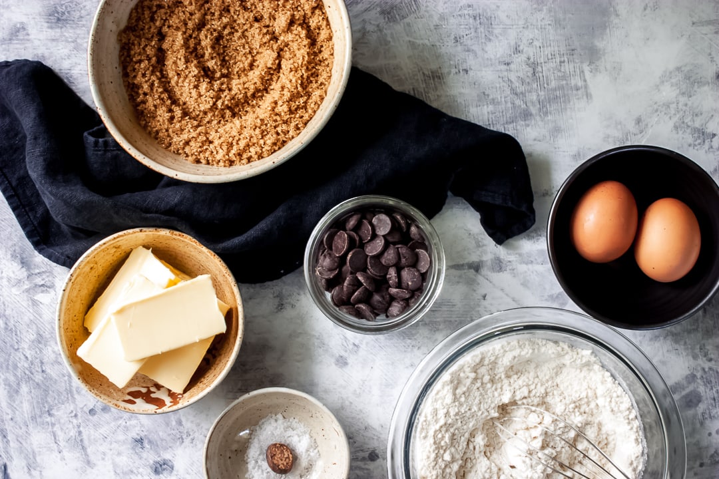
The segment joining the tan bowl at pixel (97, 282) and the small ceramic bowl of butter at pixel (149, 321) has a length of two inches.
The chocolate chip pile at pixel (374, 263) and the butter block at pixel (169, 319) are six inches apart.
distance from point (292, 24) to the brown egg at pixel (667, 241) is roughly eleven inches
